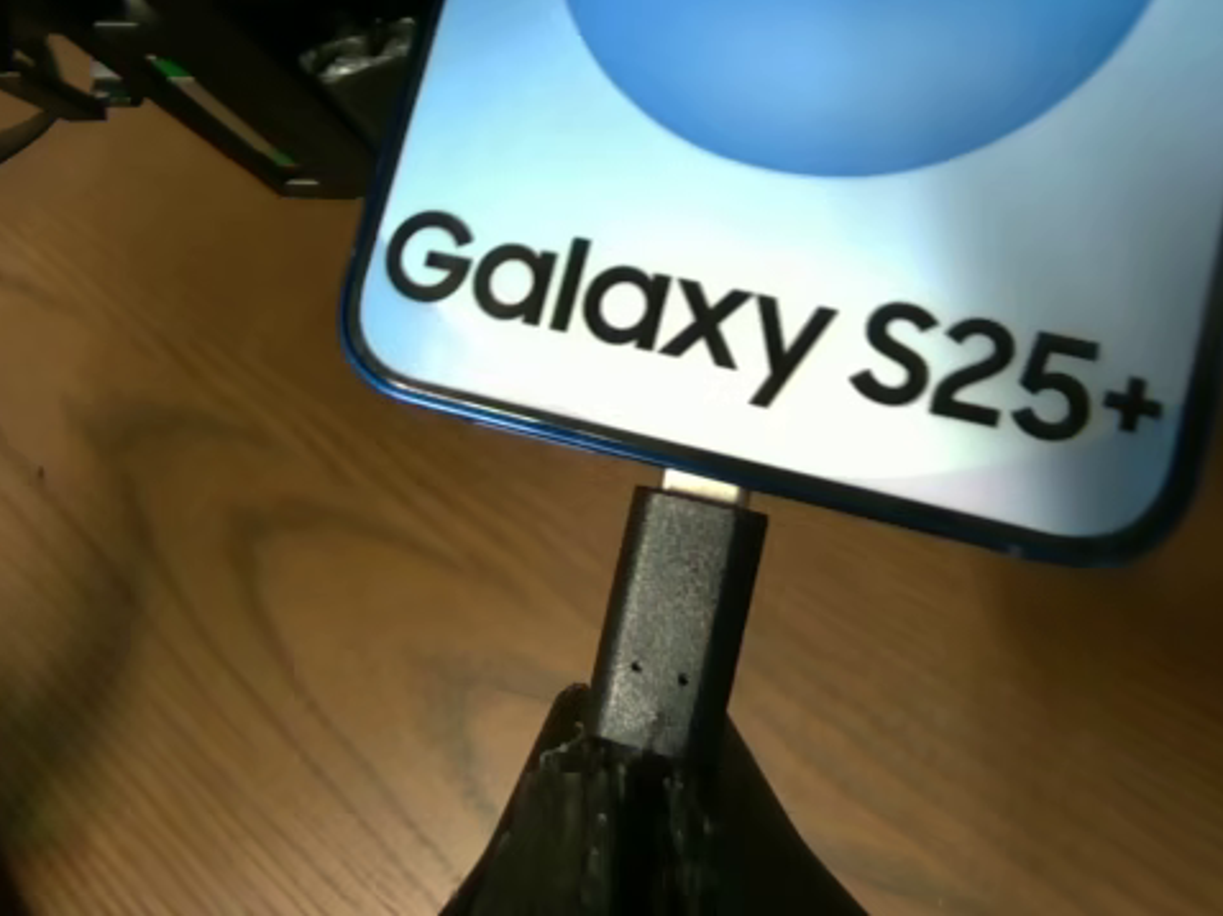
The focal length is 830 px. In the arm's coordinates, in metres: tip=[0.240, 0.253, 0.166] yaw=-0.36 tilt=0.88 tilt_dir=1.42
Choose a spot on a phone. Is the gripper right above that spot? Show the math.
Phone: at (802, 246)
Where the gripper would land: (758, 800)
Error right in the picture ~ 0.026 m
Error up in the picture ~ 0.038 m
Picture right, in the arm's axes = (cos(yaw), sin(yaw)) = (cos(-0.36), sin(-0.36)) = (0.936, -0.352)
Picture up, in the arm's axes = (-sin(yaw), cos(yaw)) = (0.352, 0.936)
Move = error right * picture right + error up * picture up = 0.026 * (0.936, -0.352) + 0.038 * (0.352, 0.936) = (0.038, 0.026) m
New position = tip + move = (0.240, 0.253) + (0.038, 0.026) = (0.278, 0.279) m
Distance to move = sqrt(0.038**2 + 0.026**2) = 0.046 m
Lined up (within 0.02 m)? 0.046 >= 0.02, so no
